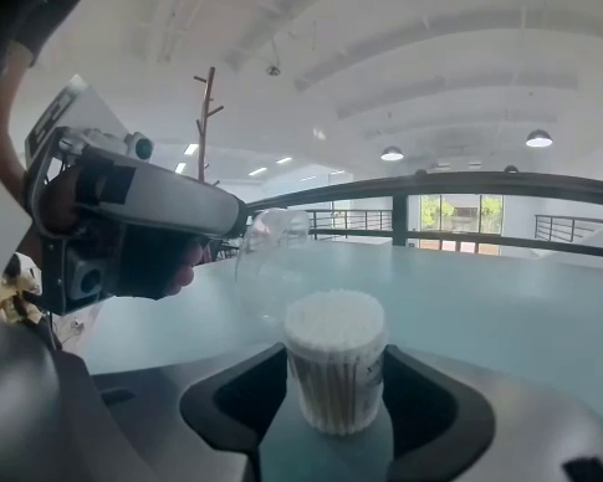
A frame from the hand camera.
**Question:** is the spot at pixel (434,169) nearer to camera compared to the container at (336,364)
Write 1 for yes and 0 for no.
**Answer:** 0

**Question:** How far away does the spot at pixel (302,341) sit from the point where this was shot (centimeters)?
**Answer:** roughly 7.6 cm

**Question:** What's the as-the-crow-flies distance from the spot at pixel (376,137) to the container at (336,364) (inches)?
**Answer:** roughly 219.4 in

